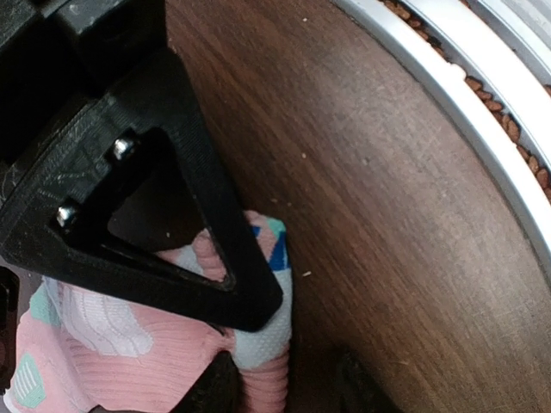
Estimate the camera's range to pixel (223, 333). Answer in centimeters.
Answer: approximately 9.4 centimeters
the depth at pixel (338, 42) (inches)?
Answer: approximately 4.0 inches
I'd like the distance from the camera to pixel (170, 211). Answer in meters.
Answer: approximately 0.122 meters
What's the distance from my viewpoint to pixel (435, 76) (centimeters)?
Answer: approximately 9.0 centimeters
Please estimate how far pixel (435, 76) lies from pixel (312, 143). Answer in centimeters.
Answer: approximately 5.4 centimeters
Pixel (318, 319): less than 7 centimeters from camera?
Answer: nope
